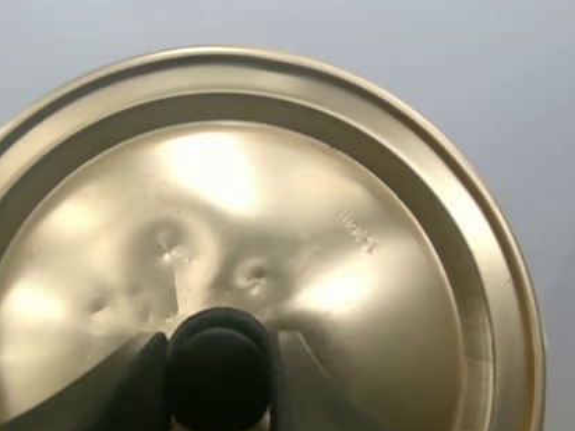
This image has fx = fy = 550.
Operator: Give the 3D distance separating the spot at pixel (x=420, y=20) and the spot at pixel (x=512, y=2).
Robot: 93 millimetres
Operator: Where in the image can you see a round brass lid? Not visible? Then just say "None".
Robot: (x=378, y=265)
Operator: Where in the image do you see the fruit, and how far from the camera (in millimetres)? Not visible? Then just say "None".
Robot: None
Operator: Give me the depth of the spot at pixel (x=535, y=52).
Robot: 495 millimetres
